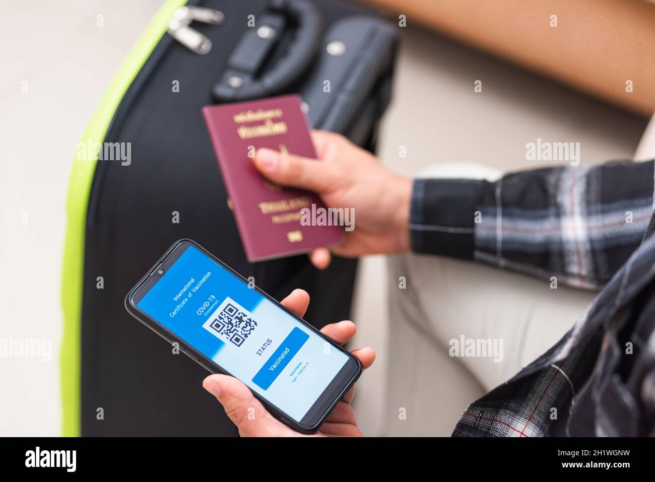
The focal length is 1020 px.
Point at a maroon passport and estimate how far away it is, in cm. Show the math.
Location: (253, 190)
Edges: (244, 102), (290, 254)
Apparent size = sqrt((290 - 244)^2 + (254 - 102)^2) = 159 px
True size ≈ 12.2 cm
Depth = focal length * true size / apparent size = 1020 * 12.2 / 159 = 78.3 cm
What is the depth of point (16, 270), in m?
1.017
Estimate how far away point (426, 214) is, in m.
0.807
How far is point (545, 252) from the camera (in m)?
0.770
